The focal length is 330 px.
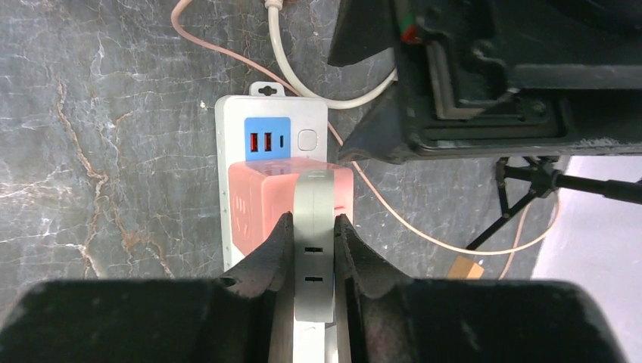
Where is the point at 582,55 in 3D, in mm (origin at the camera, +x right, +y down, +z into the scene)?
(61, -30, 75)

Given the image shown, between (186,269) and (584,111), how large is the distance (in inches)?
9.87

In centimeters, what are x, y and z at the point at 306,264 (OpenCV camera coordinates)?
(-0.5, 3.2, 12.9)

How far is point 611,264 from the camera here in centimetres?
46.3

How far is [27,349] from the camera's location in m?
0.031

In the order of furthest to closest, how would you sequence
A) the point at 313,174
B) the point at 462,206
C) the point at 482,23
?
the point at 462,206 > the point at 313,174 > the point at 482,23

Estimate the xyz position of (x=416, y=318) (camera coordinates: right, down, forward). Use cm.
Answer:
(1.0, 1.4, 3.3)

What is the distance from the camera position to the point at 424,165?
35.0 cm

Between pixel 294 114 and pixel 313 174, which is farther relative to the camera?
pixel 294 114

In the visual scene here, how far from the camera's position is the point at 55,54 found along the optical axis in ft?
0.613

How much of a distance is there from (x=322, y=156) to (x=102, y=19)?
165 millimetres

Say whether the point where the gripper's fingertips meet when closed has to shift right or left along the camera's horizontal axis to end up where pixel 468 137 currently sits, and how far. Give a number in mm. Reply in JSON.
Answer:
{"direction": "right", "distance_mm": 41}

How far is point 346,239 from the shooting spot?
0.109m

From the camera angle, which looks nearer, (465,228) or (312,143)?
(312,143)

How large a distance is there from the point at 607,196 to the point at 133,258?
0.414m

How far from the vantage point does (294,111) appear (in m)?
0.233

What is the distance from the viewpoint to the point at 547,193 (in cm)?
35.5

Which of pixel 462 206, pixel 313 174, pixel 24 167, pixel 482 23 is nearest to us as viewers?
pixel 482 23

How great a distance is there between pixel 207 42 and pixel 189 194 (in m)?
0.107

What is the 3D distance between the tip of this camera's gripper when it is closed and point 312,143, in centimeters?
10.7

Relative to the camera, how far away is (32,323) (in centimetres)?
3.2

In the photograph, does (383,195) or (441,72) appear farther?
(383,195)

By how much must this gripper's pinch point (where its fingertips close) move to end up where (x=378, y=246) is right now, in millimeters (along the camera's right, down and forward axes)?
(63, 49, 190)

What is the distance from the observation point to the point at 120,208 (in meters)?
0.218

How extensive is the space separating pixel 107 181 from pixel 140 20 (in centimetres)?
10.5

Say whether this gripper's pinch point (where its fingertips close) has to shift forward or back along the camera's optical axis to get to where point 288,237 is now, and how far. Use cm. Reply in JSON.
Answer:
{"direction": "back", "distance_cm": 3.6}
